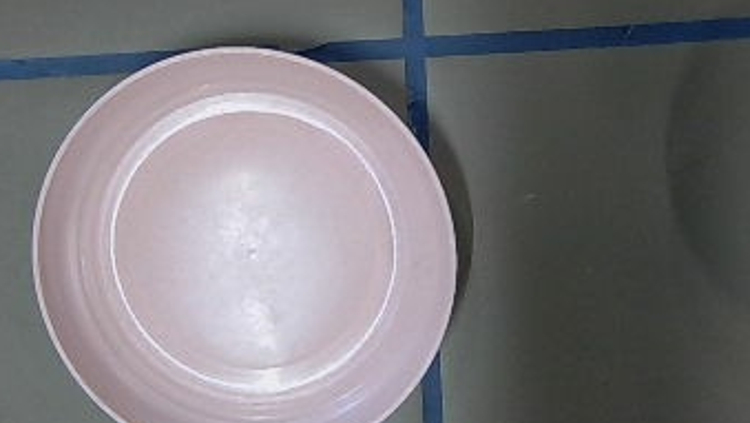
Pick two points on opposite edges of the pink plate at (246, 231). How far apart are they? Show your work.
Real span ≈ 20.4 cm
Opposite edges: (34, 258), (454, 258)
Apparent span = 454 - 34 = 420 px
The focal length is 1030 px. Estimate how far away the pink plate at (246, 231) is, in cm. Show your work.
Distance from the camera = focal length * real span / apparent span = 1030 * 20.4 / 420 = 50.0 cm
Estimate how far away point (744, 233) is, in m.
0.495
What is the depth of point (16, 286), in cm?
51.7
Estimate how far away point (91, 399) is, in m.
0.523
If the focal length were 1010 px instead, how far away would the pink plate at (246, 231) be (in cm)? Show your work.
Distance from the camera = focal length * real span / apparent span = 1010 * 20.4 / 420 = 49.1 cm
